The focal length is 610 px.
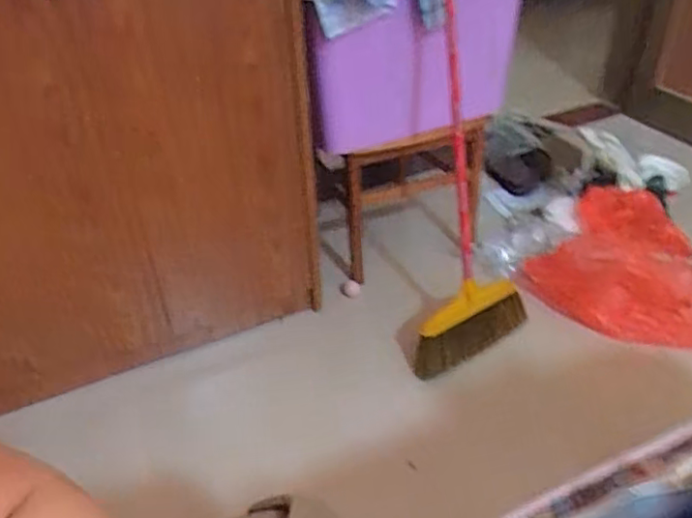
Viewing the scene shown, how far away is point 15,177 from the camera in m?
1.15

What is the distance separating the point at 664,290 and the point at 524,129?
0.90 metres

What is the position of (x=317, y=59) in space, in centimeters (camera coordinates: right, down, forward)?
(-6.8, -46.8, 143.4)

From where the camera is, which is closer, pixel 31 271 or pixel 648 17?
pixel 31 271

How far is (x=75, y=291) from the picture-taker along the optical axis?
1.29m

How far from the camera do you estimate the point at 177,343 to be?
1452 millimetres

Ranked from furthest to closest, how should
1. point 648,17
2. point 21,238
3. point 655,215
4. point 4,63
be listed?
1. point 648,17
2. point 655,215
3. point 21,238
4. point 4,63

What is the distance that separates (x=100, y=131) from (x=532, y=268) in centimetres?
103.0

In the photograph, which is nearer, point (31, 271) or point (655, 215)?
point (31, 271)

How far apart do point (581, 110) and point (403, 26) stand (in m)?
1.20

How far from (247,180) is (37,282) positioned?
0.50 meters

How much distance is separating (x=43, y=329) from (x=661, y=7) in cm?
213.4

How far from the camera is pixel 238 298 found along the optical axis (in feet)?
4.84

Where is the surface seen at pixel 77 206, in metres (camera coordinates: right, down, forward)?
(-0.546, -0.107, 1.211)

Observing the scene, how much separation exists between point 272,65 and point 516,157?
1.10m

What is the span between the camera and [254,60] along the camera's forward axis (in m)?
1.12

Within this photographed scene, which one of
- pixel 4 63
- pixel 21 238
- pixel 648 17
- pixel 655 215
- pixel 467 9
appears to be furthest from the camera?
pixel 648 17

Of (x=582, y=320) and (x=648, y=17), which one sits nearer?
(x=582, y=320)

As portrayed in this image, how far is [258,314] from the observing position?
1.52m

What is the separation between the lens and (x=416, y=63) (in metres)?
1.50

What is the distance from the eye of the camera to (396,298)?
1.58m

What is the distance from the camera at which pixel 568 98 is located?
7.349 ft

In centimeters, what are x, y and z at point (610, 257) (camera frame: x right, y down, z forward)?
(59.1, -0.3, 140.8)
